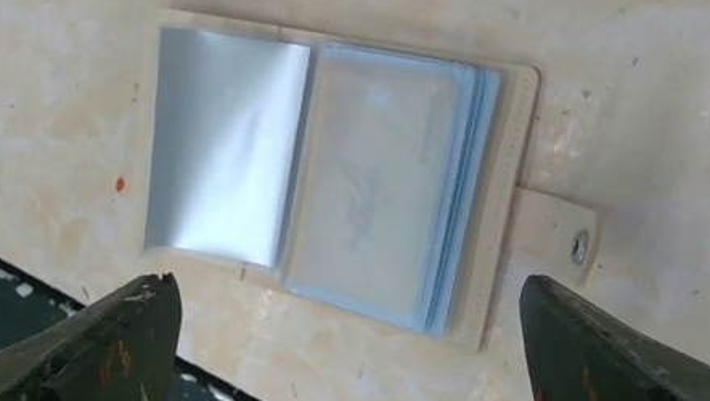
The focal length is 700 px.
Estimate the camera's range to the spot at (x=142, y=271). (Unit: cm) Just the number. 32
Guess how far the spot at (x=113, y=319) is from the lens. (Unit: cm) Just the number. 11
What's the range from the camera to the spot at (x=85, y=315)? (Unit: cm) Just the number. 11
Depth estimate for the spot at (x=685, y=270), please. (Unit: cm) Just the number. 22
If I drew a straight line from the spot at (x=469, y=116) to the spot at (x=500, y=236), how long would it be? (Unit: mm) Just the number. 43
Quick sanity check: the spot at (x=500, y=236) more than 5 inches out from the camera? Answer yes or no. Yes
